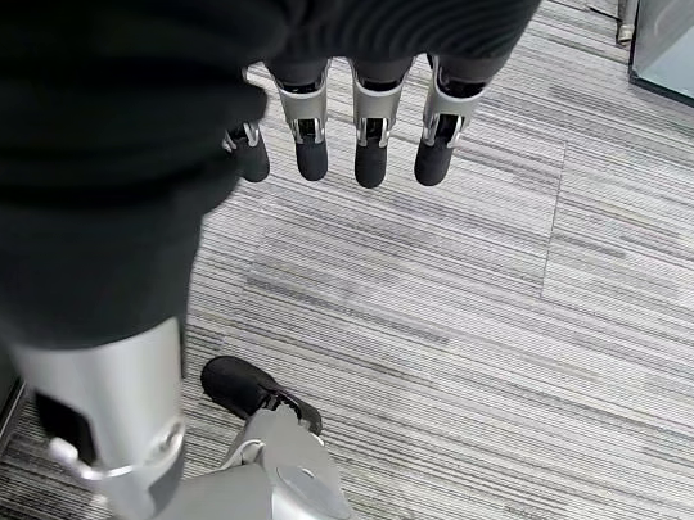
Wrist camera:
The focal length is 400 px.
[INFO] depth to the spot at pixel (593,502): 0.578 meters.
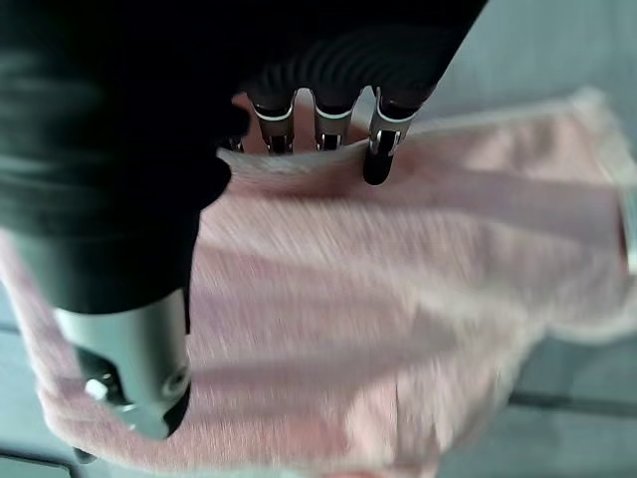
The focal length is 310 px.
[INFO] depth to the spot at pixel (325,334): 0.230 meters.
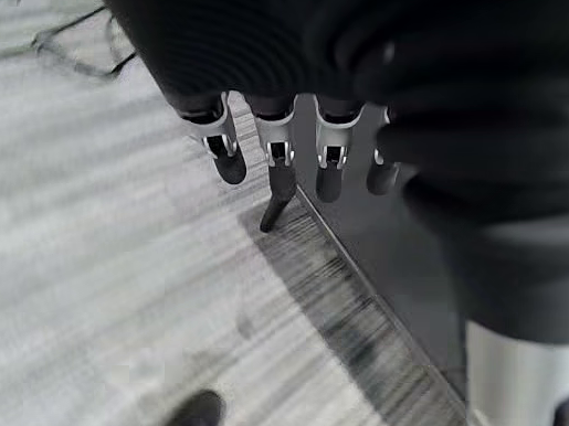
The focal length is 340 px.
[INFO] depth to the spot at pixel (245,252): 0.686 meters.
